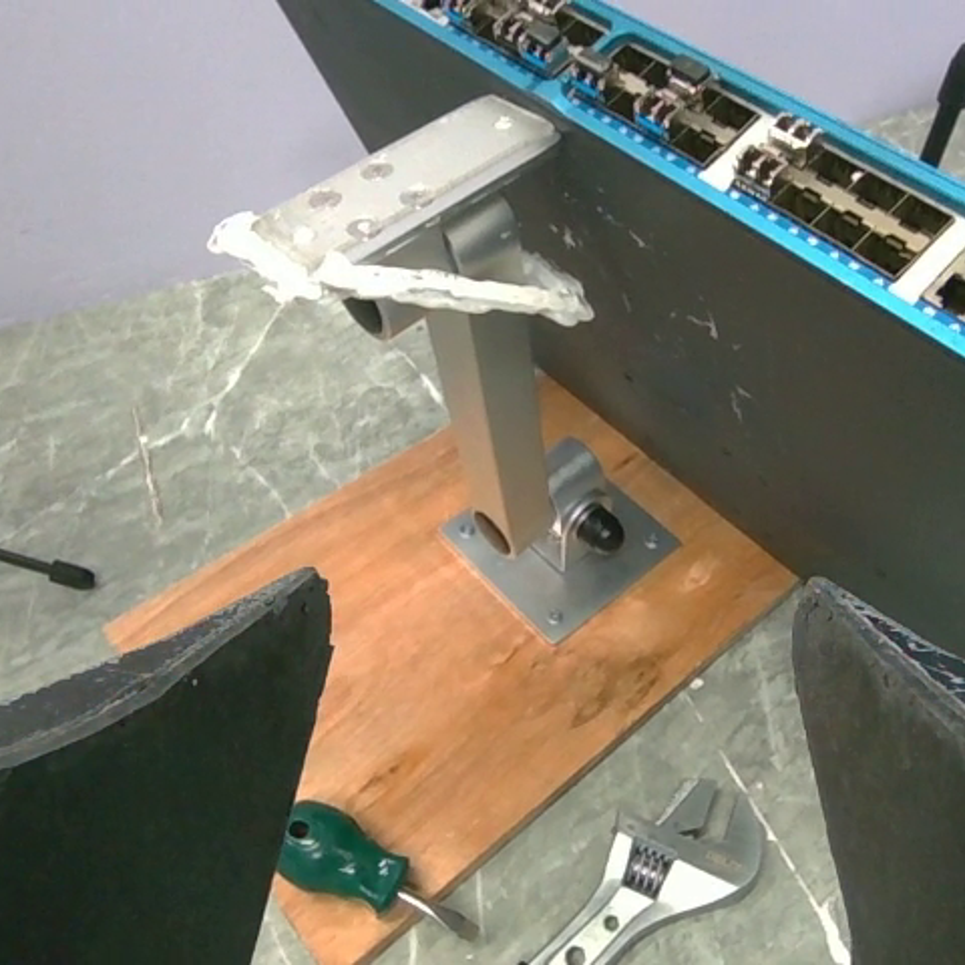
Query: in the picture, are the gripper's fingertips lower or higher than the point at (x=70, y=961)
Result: higher
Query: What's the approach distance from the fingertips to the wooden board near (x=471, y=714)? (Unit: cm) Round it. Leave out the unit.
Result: 10
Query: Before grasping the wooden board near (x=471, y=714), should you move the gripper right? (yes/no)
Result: no
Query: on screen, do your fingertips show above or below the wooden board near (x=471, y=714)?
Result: above
